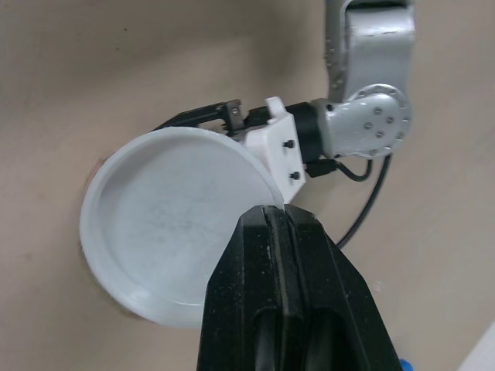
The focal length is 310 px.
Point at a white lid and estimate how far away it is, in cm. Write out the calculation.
Pixel: (166, 233)
Edge pixels: (116, 300), (221, 135)
Size in the image = √((221 - 116)² + (300 - 135)²) = 196 px
Actual size ≈ 6.8 cm
Distance = focal length · actual size / size in the image = 310 · 6.8 / 196 = 10.8 cm
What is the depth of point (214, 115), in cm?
20.1
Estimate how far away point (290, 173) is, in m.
0.195
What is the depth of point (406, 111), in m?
0.211
